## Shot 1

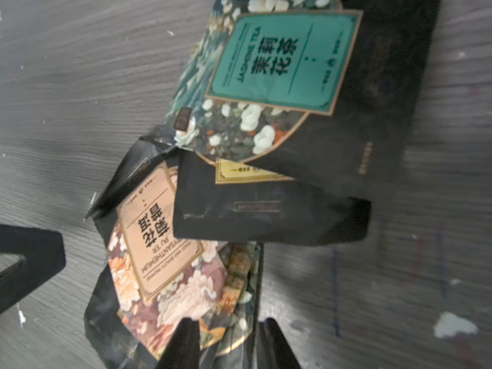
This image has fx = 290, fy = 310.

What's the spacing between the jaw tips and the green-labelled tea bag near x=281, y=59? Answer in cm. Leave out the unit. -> 8.6
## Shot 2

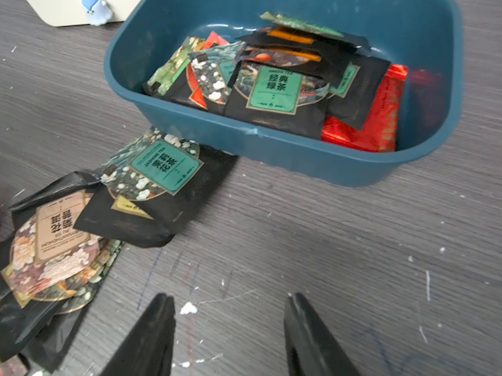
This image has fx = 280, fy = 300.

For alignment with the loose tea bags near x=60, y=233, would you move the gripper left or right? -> left
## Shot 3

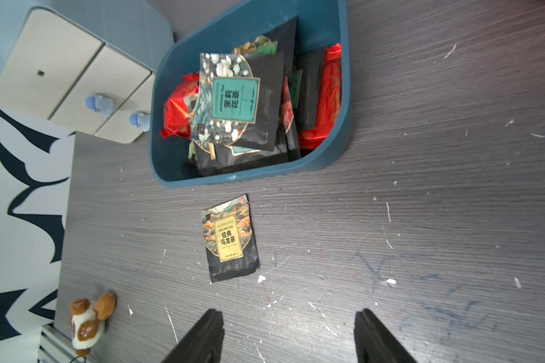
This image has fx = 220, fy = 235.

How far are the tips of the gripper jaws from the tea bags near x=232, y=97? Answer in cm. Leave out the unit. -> 18.2
